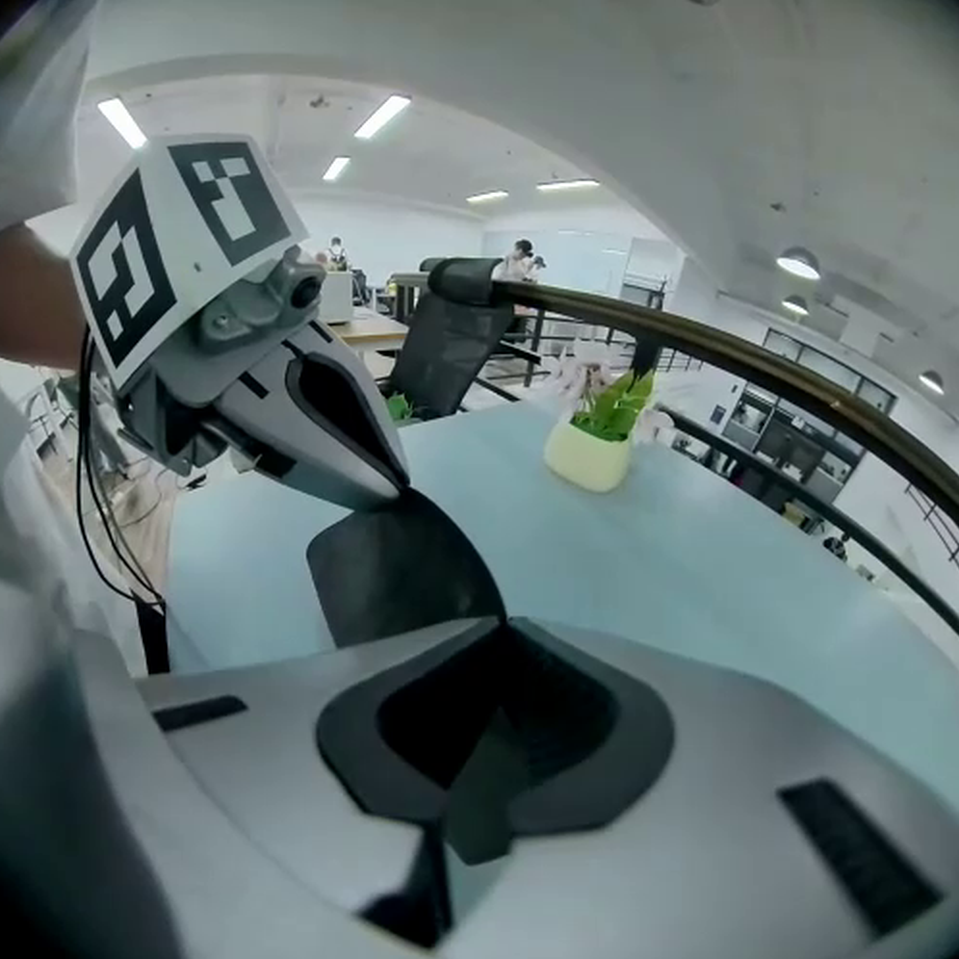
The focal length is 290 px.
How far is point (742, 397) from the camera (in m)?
5.115
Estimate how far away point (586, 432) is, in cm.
37.5
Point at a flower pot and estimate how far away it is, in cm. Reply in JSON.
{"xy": [594, 463], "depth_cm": 37.7}
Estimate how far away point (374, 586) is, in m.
0.148
